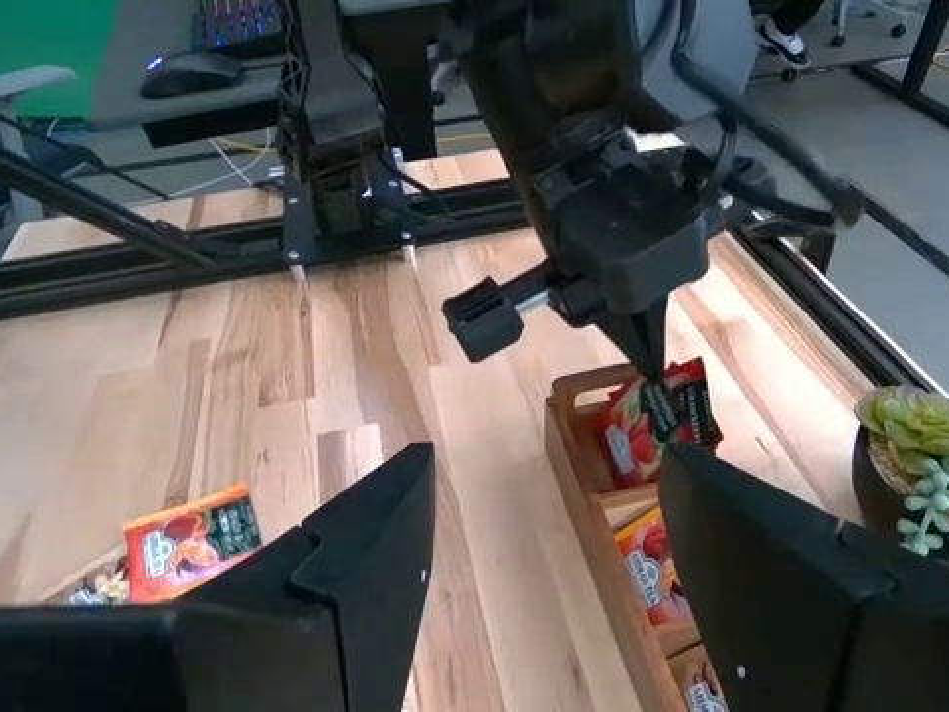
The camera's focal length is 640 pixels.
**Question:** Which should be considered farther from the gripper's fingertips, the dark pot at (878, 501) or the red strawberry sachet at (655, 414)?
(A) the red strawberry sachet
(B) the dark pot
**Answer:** (B)

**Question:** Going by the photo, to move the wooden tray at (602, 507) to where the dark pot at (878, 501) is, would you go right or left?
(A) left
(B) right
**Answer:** (B)

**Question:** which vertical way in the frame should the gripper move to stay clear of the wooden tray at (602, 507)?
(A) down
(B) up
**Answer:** (B)

